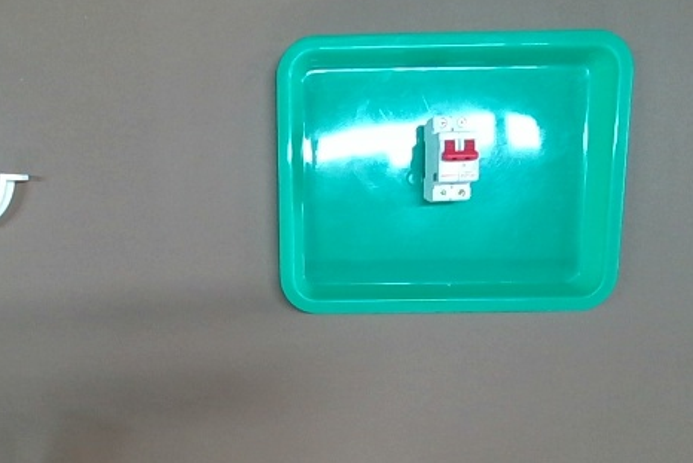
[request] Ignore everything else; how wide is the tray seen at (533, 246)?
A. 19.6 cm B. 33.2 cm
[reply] B
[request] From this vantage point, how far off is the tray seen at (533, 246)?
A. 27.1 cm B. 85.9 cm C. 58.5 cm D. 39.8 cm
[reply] C
